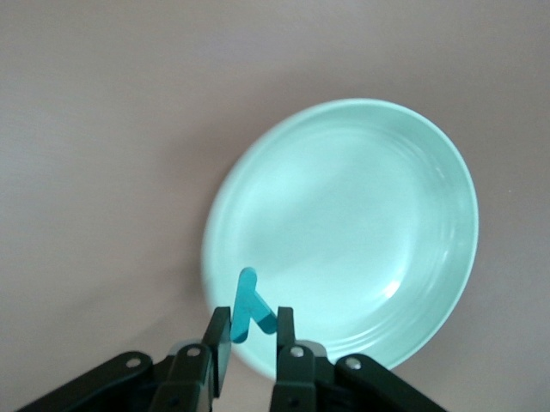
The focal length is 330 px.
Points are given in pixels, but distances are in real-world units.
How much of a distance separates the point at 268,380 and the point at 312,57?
23.4 centimetres

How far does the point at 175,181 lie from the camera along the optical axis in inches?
8.11

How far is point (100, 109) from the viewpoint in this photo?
0.615 feet

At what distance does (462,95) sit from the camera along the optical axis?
0.816ft

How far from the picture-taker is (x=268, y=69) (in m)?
0.208

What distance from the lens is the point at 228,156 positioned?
0.694 ft

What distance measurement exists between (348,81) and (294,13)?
55 mm

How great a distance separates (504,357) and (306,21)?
346mm

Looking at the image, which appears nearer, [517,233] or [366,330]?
[366,330]

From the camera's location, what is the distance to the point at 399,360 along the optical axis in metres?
0.254

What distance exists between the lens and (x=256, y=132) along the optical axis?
21.4 cm

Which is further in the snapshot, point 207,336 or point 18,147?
point 18,147

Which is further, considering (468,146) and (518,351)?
(518,351)

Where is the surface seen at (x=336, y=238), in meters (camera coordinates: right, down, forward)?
(0.042, 0.022, 0.238)

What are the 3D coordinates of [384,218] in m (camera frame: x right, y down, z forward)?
(0.079, 0.008, 0.245)

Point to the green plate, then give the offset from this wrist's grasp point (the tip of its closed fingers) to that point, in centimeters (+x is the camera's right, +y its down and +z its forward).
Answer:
(344, 232), offset (5.9, -4.2, 7.5)

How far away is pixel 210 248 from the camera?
0.198 metres
